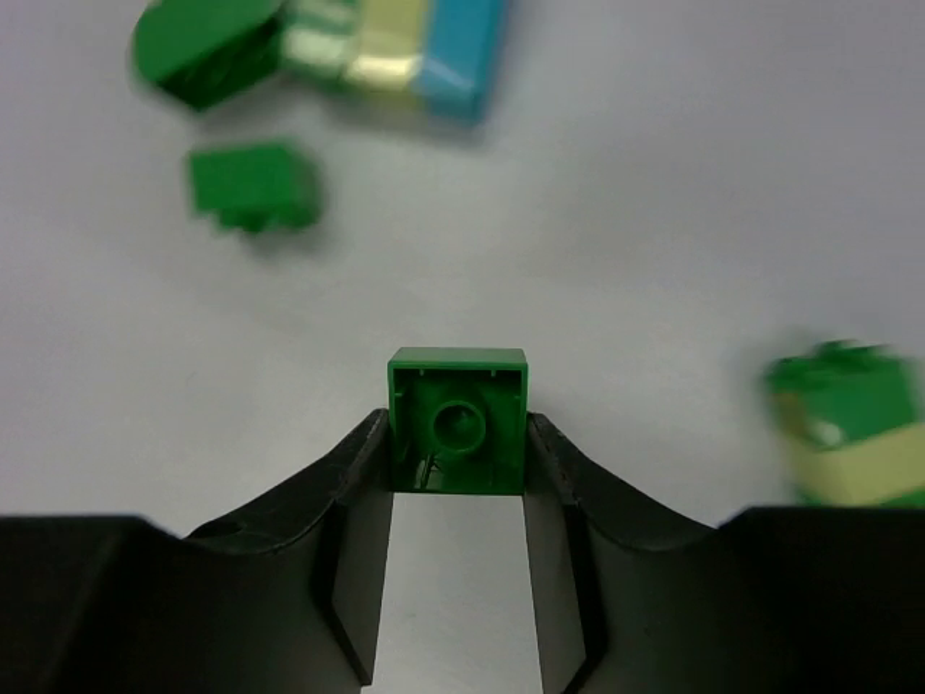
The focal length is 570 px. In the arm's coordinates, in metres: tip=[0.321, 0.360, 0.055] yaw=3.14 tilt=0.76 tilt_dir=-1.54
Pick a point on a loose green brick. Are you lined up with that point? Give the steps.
Loose green brick: at (255, 188)
Going straight down, the gripper lands at: (457, 424)
Offset right in the image ≈ -0.056 m
Offset up in the image ≈ 0.063 m
Image right, in the arm's axes = (cos(yaw), sin(yaw)) = (cos(3.14), sin(3.14)) = (-1.000, 0.002)
Image up, in the arm's axes = (-sin(yaw), cos(yaw)) = (-0.002, -1.000)
Move = offset right * image right + offset up * image up = -0.056 * (-1.000, 0.002) + 0.063 * (-0.002, -1.000) = (0.056, -0.063) m
Goal = tip + move = (0.321, 0.360) + (0.056, -0.063) = (0.377, 0.297) m
Distance to move = sqrt(0.056^2 + (-0.063)^2) = 0.084 m
Lined up (within 0.02 m)? 0.084 >= 0.02, so no
